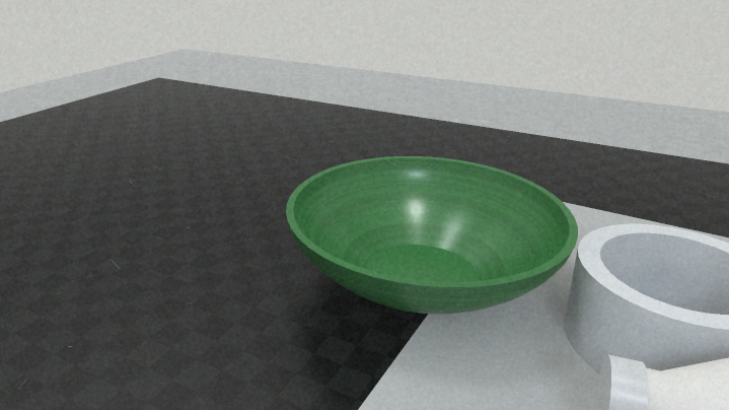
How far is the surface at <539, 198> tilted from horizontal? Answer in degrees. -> 74
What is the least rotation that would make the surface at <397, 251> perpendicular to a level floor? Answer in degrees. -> 89
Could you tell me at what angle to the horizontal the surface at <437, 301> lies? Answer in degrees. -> 59
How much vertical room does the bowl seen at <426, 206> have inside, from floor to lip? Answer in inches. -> 1.9
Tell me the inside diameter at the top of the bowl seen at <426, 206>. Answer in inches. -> 6.5
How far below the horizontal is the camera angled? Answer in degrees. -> 26
